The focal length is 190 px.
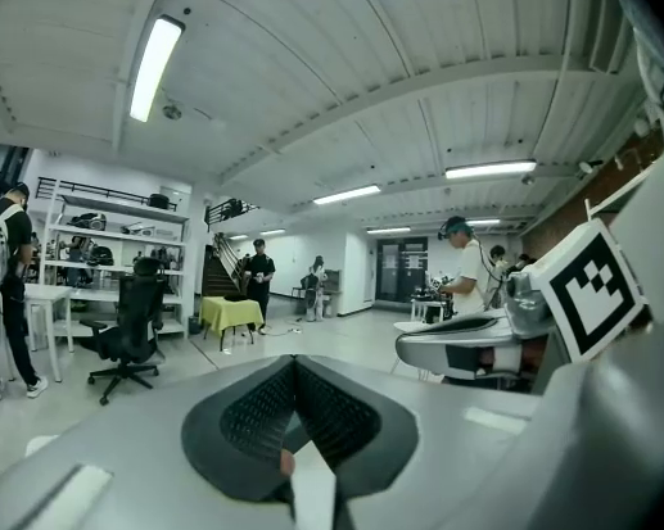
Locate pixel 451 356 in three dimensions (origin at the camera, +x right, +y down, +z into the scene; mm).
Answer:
(92, 67, 132)

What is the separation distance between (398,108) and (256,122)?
164.2 centimetres

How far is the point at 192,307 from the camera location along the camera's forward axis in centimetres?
261.1

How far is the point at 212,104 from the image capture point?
4.866 feet

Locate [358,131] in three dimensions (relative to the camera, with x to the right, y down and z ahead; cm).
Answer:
(39.0, -165.8, 216.7)

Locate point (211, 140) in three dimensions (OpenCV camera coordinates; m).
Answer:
(-1.616, -1.776, 2.083)

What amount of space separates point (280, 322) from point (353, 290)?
94.08 inches

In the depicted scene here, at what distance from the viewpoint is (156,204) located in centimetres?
192.3

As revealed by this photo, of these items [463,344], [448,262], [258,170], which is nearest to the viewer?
[463,344]

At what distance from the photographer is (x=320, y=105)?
5.717 ft

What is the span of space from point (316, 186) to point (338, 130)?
1.645 metres

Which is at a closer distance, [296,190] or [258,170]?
[258,170]

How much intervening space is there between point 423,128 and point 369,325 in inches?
159.24

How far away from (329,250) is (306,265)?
2.773 ft

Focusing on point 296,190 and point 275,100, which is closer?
point 275,100

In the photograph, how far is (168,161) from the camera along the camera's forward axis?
7.589 feet

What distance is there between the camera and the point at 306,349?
2.785m

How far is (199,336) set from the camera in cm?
245.0

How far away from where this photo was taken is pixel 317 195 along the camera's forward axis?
4.174 meters

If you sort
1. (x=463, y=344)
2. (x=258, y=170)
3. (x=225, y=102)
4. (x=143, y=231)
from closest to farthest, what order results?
(x=463, y=344)
(x=225, y=102)
(x=143, y=231)
(x=258, y=170)

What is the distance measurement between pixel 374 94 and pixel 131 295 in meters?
2.762

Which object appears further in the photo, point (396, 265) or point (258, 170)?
point (396, 265)

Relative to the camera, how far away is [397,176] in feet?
10.567
